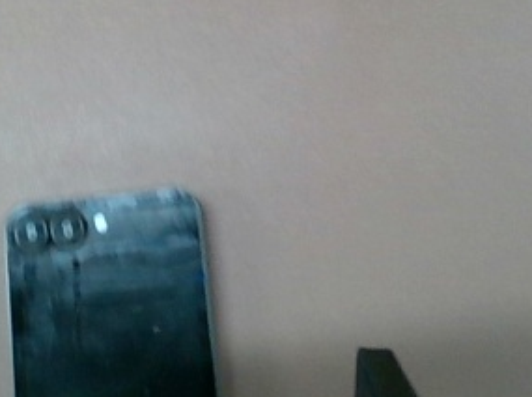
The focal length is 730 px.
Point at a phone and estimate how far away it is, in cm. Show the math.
Pixel: (111, 319)
Endpoints: (13, 320), (208, 303)
Size in pixels = √((208 − 13)² + (320 − 303)²) = 196 px
True size ≈ 7.2 cm
Distance = focal length × true size ÷ size in pixels = 730 × 7.2 ÷ 196 = 26.8 cm
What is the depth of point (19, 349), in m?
0.26
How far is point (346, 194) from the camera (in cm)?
27.3
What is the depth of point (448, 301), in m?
0.26
